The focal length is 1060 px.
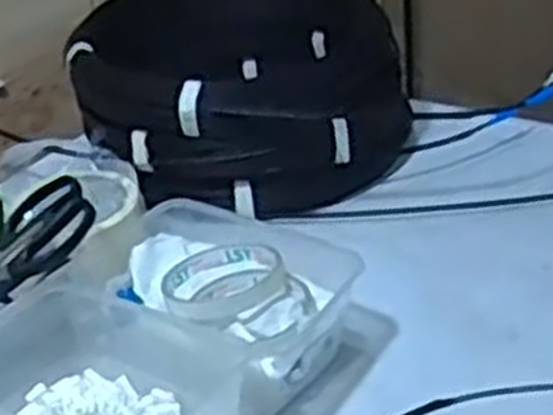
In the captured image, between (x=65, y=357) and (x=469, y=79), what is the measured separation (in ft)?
3.567

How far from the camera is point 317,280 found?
0.712m

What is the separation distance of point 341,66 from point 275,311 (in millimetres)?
395

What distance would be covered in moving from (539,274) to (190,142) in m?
0.279

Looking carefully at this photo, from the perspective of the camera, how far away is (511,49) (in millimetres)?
1579

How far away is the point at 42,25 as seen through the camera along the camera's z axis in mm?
1148

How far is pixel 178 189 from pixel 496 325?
0.911 ft

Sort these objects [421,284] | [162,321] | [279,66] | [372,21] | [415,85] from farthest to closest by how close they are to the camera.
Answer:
[415,85] → [279,66] → [372,21] → [421,284] → [162,321]

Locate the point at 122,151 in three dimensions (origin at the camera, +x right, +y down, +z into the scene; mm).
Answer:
(-124, -45, 850)

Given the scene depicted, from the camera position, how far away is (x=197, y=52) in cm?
108.6

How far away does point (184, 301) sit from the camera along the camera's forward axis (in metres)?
0.687

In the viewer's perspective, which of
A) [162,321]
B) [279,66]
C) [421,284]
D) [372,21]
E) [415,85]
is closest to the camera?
[162,321]

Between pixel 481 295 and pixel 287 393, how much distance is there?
0.170m

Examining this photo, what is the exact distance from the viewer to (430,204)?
0.873 meters

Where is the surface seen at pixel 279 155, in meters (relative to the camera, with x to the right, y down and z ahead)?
(0.002, -0.040, 0.826)

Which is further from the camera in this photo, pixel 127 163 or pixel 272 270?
pixel 127 163

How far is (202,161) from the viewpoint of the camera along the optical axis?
83.4cm

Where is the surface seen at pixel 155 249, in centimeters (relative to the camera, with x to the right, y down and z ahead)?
(-8.5, 2.9, 73.9)

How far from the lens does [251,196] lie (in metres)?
0.852

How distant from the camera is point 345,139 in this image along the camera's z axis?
2.790 feet

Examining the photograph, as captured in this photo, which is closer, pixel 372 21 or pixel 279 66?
pixel 372 21

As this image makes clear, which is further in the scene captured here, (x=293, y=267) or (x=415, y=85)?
(x=415, y=85)

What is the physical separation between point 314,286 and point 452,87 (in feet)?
3.347
